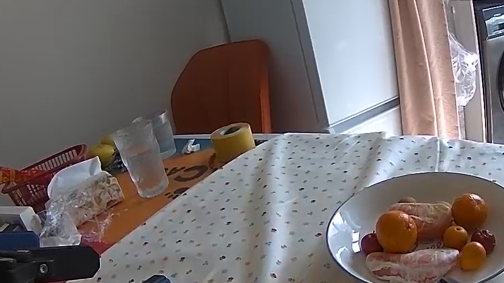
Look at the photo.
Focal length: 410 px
Is the small round orange citrus fruit @ (396, 229) narrow enough for gripper fingers that max out at 3 centimeters? Yes or no?

No.

As the frame is displayed, does the small round orange citrus fruit @ (396, 229) sit down or up from the yellow tape roll?

Down.

hey, quick one: if someone slid the white bowl @ (354, 219) over to the red basket @ (31, 192), would it be getting closer to the camera or farther from it?

Farther.

